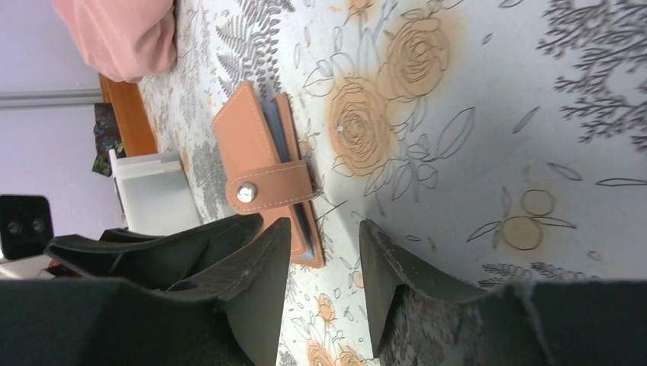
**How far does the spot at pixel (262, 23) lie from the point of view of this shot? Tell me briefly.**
The spot at pixel (262, 23) is at a depth of 7.7 in.

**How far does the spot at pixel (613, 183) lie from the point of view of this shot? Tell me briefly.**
The spot at pixel (613, 183) is at a depth of 3.1 in.

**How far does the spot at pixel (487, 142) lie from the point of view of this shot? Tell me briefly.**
The spot at pixel (487, 142) is at a depth of 4.0 in.

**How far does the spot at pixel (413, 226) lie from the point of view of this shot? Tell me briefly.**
The spot at pixel (413, 226) is at a depth of 5.2 in.

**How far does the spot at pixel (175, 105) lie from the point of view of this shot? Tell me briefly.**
The spot at pixel (175, 105) is at a depth of 16.1 in.

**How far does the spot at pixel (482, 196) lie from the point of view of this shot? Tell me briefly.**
The spot at pixel (482, 196) is at a depth of 4.2 in.

